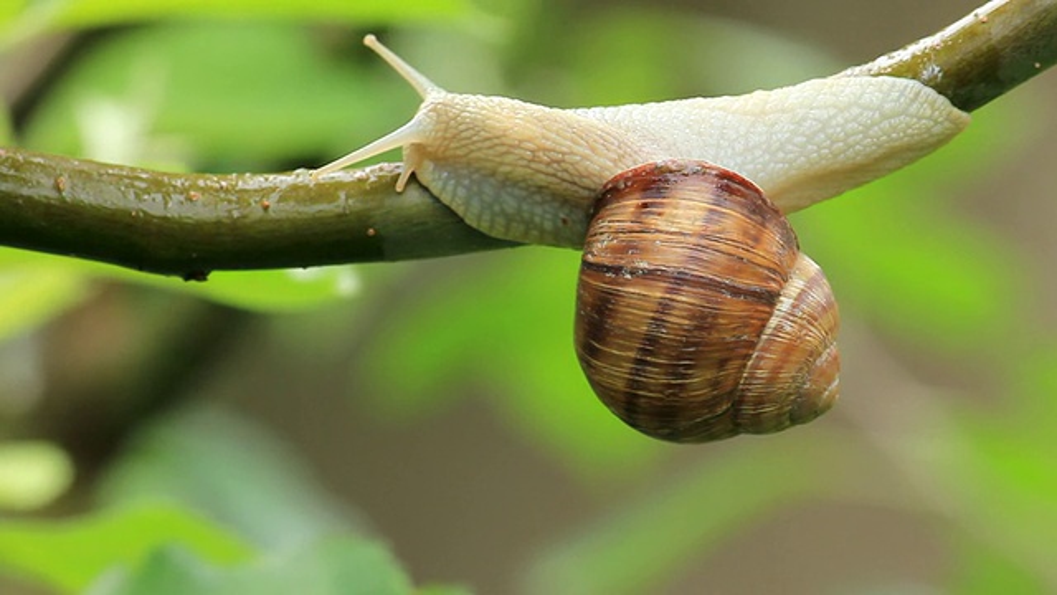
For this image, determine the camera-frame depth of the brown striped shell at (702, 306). about 252 millimetres
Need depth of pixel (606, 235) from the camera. about 253 millimetres
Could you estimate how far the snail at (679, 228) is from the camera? about 252 millimetres
